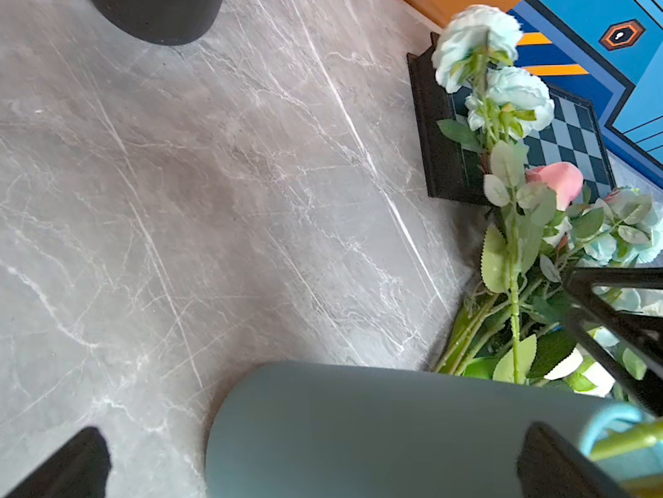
Q1. What's the camera's distance to the surface at 502,75?
A1. 14.7 in.

Q2. Say the depth of the surface at 431,275.
A2. 15.9 in.

Q3. Is the distance from the camera to the surface at 547,115 greater than the distance to the surface at 215,318? Answer yes or no.
A3. Yes.

Q4. Between the surface at 502,75 and the surface at 215,318, how far is it?
A4. 12.2 in.

Q5. How far away from the viewer does the surface at 370,91 sit?
A5. 16.3 in.

Q6. Say the depth of the surface at 109,176.
A6. 10.5 in.

Q7. Q: distance between the surface at 70,169 and the surface at 547,115?
A7. 15.7 in.

